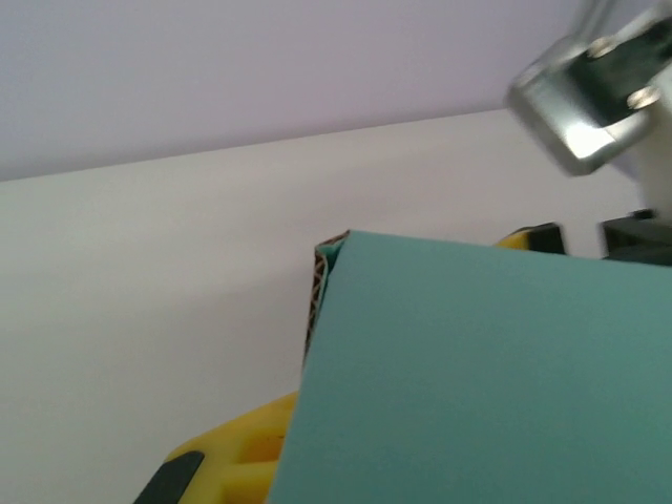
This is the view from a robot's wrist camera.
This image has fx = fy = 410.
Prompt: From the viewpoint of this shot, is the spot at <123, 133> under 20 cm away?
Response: Nope.

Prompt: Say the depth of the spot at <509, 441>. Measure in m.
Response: 0.053 m.

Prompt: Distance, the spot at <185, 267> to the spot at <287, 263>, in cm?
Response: 9.0 cm.

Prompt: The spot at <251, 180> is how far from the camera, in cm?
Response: 46.2 cm.

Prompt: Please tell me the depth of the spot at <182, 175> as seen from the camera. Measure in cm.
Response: 44.9 cm.

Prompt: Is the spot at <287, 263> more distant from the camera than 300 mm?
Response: Yep.

